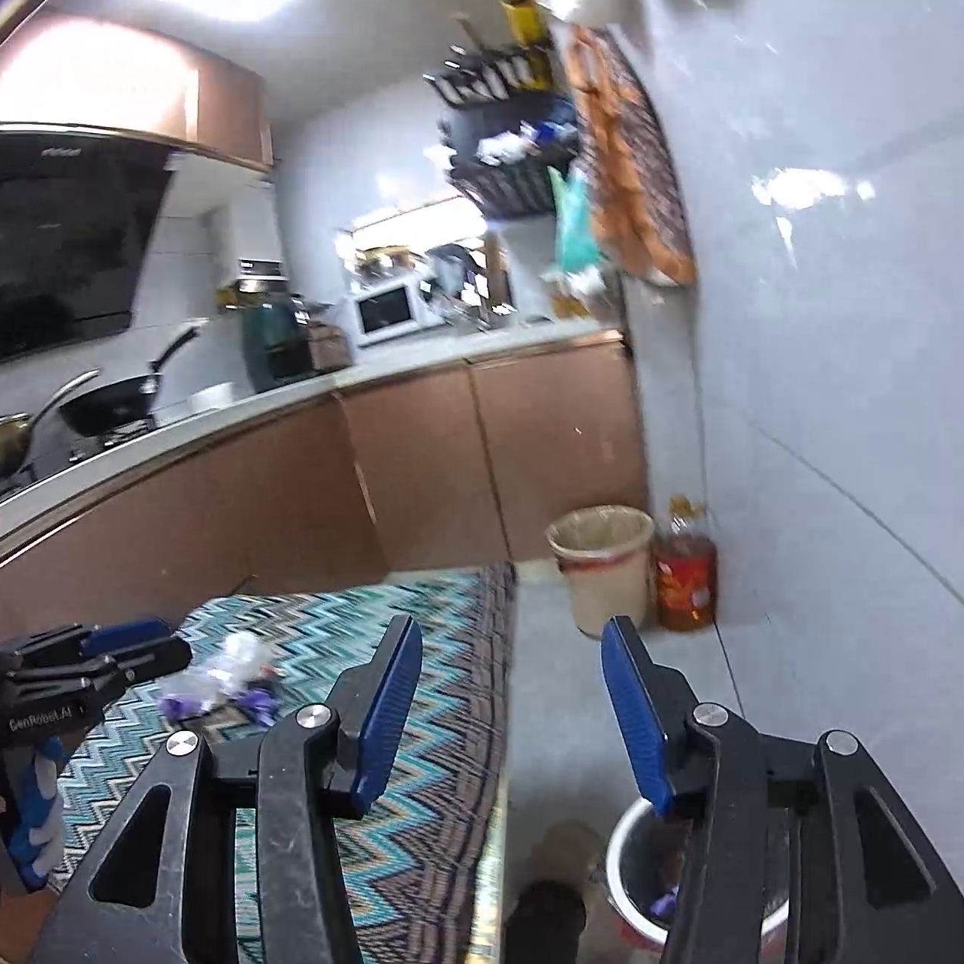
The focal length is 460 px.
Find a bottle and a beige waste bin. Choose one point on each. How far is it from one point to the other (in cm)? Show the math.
Bottle: pixel (684, 551), depth ≈ 108.9 cm
Beige waste bin: pixel (613, 565), depth ≈ 108.2 cm
Offset in the image plane ≈ 18.6 cm
Depth offset = 108.9 - 108.2 = 0.7 cm
Straight-line distance = √(offset in the image plane² + depth offset²) = √(18.6² + 0.7²) = 18.6 cm
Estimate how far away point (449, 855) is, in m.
0.267
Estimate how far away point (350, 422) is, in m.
1.431
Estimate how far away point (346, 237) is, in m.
1.742
